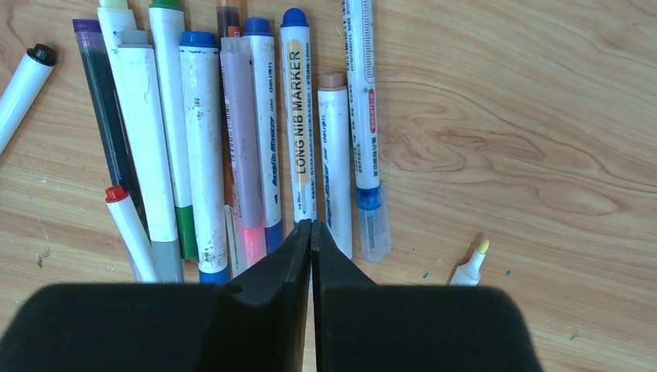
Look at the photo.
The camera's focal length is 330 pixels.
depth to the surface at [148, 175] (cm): 14.8
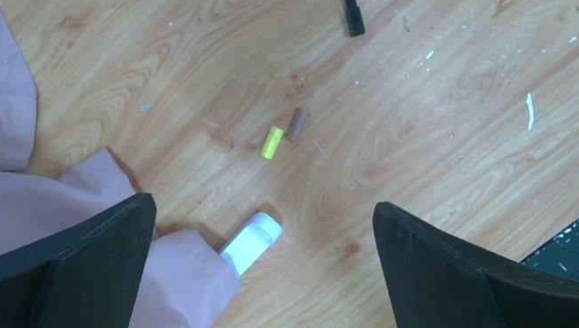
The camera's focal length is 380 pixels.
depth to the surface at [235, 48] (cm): 35.5
